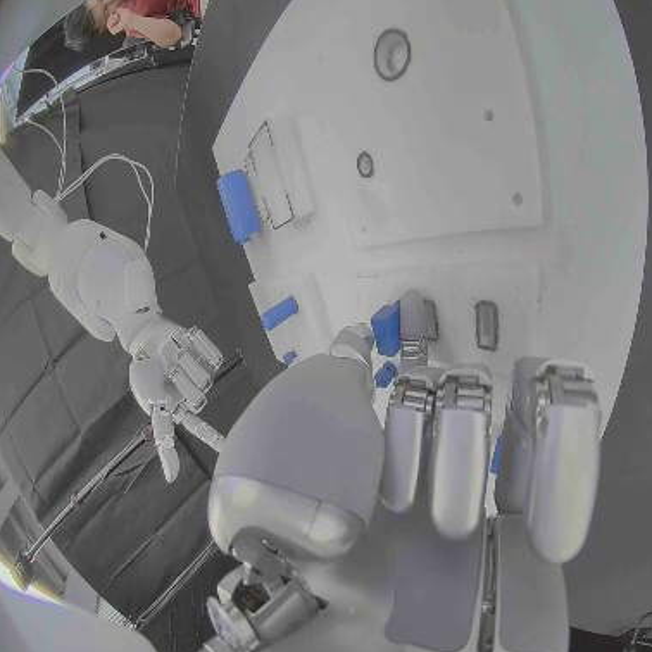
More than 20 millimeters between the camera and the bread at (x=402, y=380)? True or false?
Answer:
No bread in view, so I can't say.
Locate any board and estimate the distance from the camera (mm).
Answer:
(x=528, y=135), 50 millimeters
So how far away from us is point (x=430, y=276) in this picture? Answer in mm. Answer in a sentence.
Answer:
Measured from the camera, point (x=430, y=276) is 104 millimeters away.
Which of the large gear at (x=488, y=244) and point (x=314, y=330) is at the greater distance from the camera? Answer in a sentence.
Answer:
No large gear in view, so I can't say.
